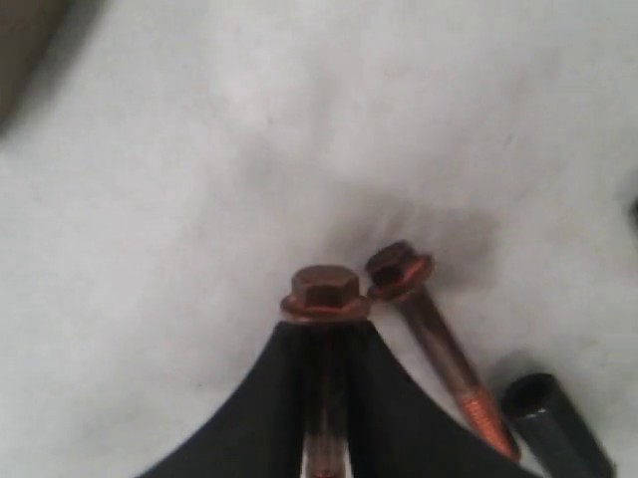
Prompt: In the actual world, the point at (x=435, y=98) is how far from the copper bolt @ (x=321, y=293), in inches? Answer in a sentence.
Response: Taking depth into account, the point at (x=435, y=98) and the copper bolt @ (x=321, y=293) are 2.4 in apart.

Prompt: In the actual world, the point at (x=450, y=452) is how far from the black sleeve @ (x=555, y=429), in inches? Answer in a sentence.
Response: Taking depth into account, the point at (x=450, y=452) and the black sleeve @ (x=555, y=429) are 3.4 in apart.

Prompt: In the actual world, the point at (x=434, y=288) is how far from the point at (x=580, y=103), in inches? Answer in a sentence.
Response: Taking depth into account, the point at (x=434, y=288) and the point at (x=580, y=103) are 2.5 in apart.

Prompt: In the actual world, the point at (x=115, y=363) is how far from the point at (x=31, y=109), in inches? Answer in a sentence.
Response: Taking depth into account, the point at (x=115, y=363) and the point at (x=31, y=109) are 2.7 in apart.

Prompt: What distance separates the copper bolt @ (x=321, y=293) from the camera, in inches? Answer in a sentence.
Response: The z-distance from the camera to the copper bolt @ (x=321, y=293) is 4.2 in.

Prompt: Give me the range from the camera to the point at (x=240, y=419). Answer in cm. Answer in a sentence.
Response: The point at (x=240, y=419) appears at a camera distance of 7.5 cm.

